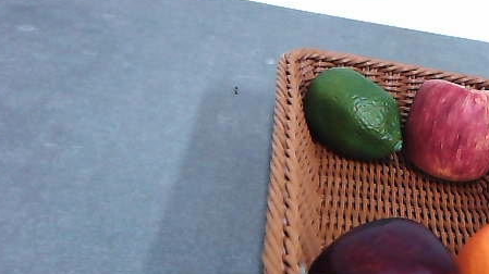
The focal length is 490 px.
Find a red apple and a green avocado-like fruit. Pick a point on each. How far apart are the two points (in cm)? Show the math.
Red apple: pixel (455, 134), depth ≈ 33.5 cm
Green avocado-like fruit: pixel (351, 114), depth ≈ 34.8 cm
Offset in the image plane ≈ 7.1 cm
Depth offset = 34.8 − 33.5 = 1.3 cm
Straight-line distance = √(offset in the image plane² + depth offset²) = √(7.1² + 1.3²) = 7.2 cm
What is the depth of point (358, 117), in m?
0.35
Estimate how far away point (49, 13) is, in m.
0.52
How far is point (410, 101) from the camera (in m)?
0.41
